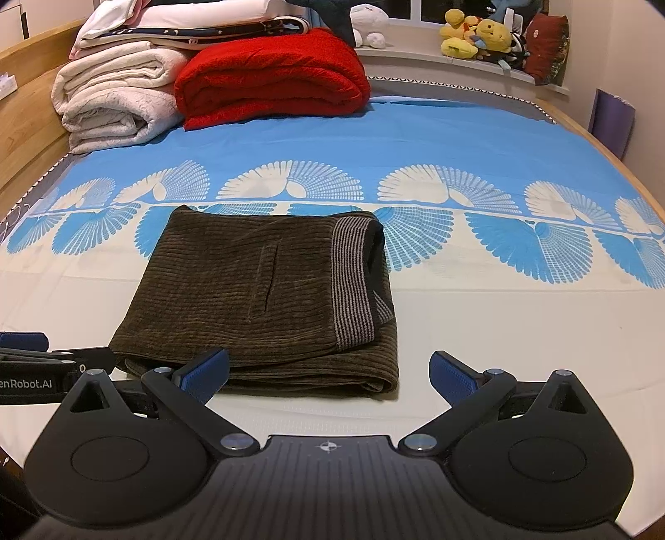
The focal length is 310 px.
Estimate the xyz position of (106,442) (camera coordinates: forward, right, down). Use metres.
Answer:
(0.047, -0.048, 0.035)

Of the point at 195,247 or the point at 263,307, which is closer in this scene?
the point at 263,307

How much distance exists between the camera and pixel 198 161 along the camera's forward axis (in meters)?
0.662

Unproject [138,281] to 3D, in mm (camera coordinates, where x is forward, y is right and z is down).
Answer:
(416, -297, 2)

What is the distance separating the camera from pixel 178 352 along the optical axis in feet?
0.859

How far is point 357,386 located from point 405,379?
0.051 metres

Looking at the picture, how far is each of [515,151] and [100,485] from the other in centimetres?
90.5

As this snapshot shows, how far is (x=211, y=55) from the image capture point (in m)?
0.666

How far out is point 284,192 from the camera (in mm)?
548

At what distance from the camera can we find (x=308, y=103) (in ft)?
2.556

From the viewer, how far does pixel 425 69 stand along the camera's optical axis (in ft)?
3.449

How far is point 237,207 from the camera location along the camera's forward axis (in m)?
0.522

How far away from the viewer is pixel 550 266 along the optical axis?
402mm

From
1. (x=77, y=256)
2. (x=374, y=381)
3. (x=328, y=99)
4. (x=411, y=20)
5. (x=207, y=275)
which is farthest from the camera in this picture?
(x=411, y=20)

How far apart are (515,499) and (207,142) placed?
0.893 metres

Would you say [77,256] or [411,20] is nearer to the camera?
[77,256]

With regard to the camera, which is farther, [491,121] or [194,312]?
[491,121]

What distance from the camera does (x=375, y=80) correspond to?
1087 mm

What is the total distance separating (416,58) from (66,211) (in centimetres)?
136.4

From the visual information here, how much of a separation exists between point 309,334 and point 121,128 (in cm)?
101.4

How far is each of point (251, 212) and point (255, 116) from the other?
1.658 feet

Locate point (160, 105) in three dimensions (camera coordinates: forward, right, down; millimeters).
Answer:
(747, -527, -538)

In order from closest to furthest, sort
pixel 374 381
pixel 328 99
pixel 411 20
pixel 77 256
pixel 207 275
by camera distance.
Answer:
pixel 374 381
pixel 207 275
pixel 77 256
pixel 328 99
pixel 411 20
